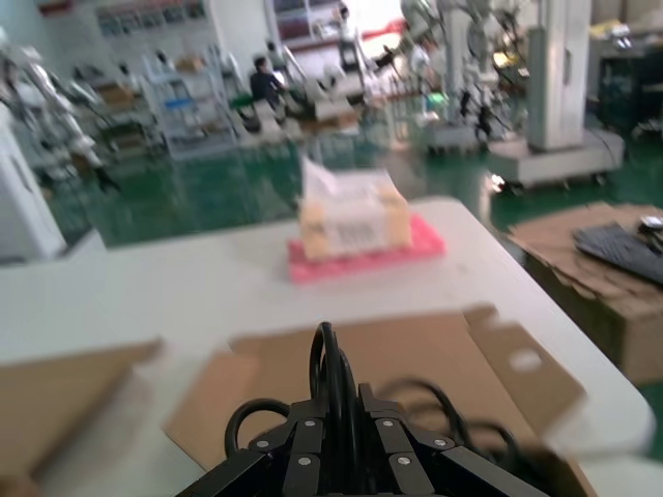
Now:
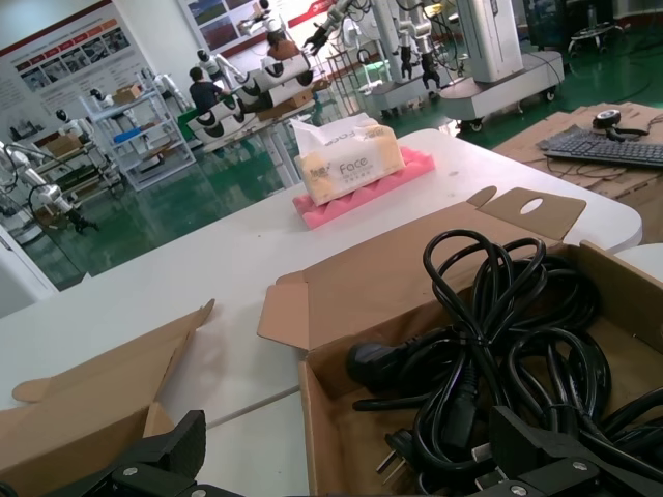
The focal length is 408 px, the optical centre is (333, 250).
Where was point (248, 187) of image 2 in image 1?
[279, 184]
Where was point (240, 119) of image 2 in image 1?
[282, 123]
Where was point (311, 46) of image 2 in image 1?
[375, 66]
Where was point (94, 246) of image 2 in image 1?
[119, 200]
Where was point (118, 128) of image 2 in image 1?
[173, 94]
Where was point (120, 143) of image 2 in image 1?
[171, 109]
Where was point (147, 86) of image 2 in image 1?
[210, 61]
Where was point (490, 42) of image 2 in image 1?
[553, 110]
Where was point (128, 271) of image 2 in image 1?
[108, 263]
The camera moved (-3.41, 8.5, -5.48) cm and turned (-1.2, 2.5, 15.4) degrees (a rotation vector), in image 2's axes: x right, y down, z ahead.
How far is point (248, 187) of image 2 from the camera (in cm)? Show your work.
Same point in image 1: (279, 184)
Lens distortion: small
With the camera's turn undone = (279, 184) rotated by (1.2, -2.5, -15.4) degrees = (244, 194)
Shift in y = 194 - 187 = 7 px, too small to triangulate
Depth: about 377.6 cm
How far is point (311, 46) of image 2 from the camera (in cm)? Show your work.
Same point in image 1: (375, 66)
Lens distortion: small
With the camera's turn undone = (375, 66) rotated by (1.2, -2.5, -15.4) degrees = (306, 54)
Shift in y = 54 - 46 = 8 px, too small to triangulate
Depth: about 296.4 cm
